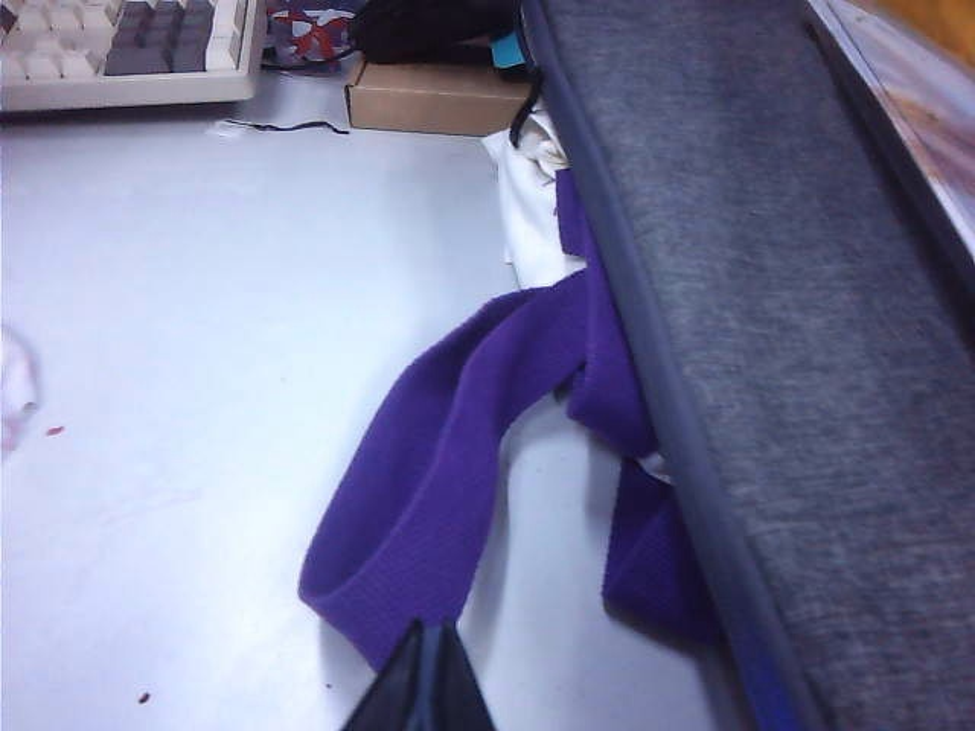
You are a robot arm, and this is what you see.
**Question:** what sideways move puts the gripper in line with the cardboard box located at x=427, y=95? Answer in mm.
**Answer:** Left by 44mm.

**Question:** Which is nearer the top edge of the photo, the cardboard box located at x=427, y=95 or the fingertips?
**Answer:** The cardboard box located at x=427, y=95.

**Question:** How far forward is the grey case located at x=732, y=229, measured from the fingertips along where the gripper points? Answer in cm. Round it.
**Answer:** About 16cm.

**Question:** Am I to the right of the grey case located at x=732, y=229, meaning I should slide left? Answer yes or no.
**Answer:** No.

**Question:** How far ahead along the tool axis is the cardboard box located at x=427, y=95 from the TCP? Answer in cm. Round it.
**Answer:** About 41cm.

